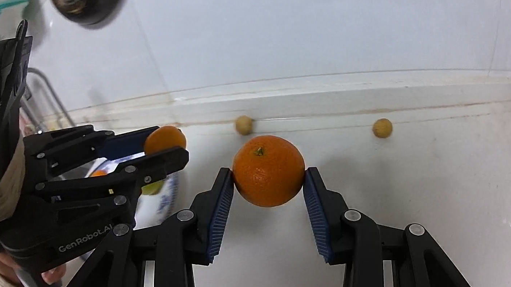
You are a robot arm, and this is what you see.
Input: If a scanner read the photo column by column starting from the left, which would it reach first: the larger orange at x=268, y=171 or the small orange at x=165, y=139?
Output: the small orange
Input: Looking from the camera, where would a wedge on the small orange at x=165, y=139 stop it from drifting sideways into the larger orange at x=268, y=171, right or left?
Output: right
